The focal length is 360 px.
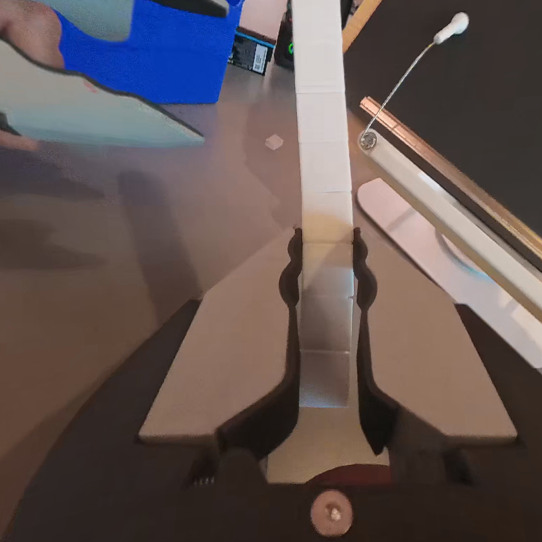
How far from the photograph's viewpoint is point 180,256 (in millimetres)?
258

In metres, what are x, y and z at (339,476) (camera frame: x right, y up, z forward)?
(0.040, -0.111, 0.193)

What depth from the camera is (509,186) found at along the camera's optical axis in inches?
7.76

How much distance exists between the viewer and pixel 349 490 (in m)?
0.052

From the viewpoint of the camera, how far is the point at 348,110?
9.96 inches

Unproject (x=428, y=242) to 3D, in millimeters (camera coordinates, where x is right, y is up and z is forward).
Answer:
(151, 28, 318)

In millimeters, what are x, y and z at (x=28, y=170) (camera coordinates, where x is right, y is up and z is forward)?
(-157, 68, 274)

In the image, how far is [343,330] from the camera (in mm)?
134

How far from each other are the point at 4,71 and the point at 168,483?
5.78 inches

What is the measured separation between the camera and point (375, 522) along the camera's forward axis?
0.048 m

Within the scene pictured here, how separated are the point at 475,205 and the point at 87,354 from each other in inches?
9.33

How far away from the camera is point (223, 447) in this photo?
6.6cm

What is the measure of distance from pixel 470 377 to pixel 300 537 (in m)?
0.044

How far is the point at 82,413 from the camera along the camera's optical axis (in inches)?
2.91

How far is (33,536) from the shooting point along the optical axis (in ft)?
0.188
